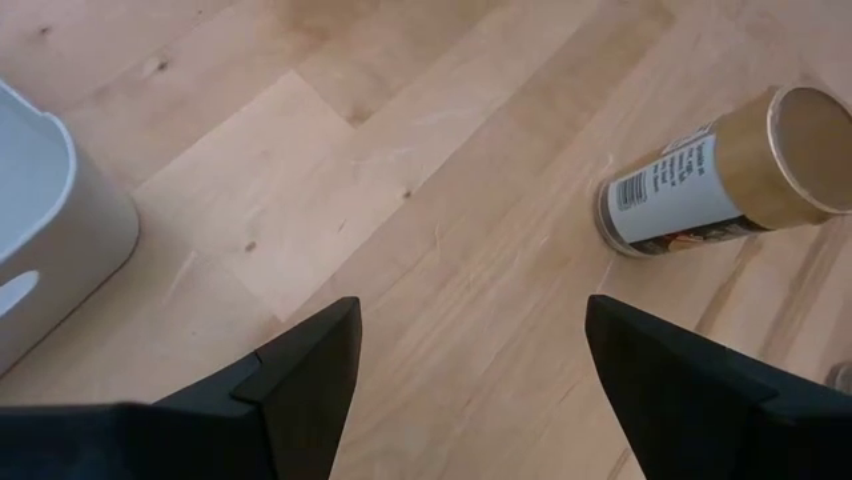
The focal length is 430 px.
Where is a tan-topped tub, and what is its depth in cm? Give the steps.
Position in the image: (720, 174)
Endpoints: (714, 121), (736, 238)
Apparent size = √((736 - 714)² + (238 - 121)²) = 119 px
Real size ≈ 5.4 cm
Depth = focal length × real size / apparent size = 430 × 5.4 / 119 = 19.5 cm
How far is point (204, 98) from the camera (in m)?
0.214
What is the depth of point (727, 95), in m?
0.323
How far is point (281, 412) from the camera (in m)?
0.065
